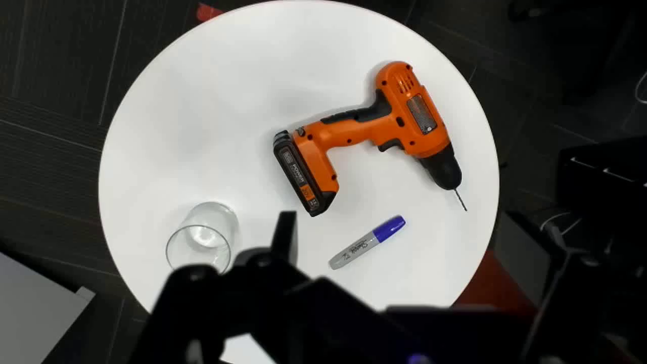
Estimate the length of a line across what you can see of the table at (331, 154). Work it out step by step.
Real size ≈ 56.6 cm
Edges: (101, 157), (496, 152)
Size in pixels = √((496 - 101)² + (157 - 152)²) = 395 px
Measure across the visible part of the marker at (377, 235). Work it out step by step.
Real size ≈ 13.5 cm
Edges: (331, 267), (403, 218)
Size in pixels = √((403 - 331)² + (267 - 218)²) = 87 px
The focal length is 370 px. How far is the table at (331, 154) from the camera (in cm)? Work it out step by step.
Distance = focal length · real size / size in pixels = 370 · 56.6 / 395 = 53.0 cm
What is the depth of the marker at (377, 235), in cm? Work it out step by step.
Distance = focal length · real size / size in pixels = 370 · 13.5 / 87 = 57.4 cm
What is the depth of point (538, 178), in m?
1.473
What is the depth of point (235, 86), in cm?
49.9
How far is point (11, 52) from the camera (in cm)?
114.3
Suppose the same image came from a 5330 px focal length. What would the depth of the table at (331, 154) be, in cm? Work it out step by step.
Distance = focal length · real size / size in pixels = 5330 · 56.6 / 395 = 763.7 cm
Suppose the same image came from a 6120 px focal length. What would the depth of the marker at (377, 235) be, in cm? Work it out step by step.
Distance = focal length · real size / size in pixels = 6120 · 13.5 / 87 = 949.7 cm
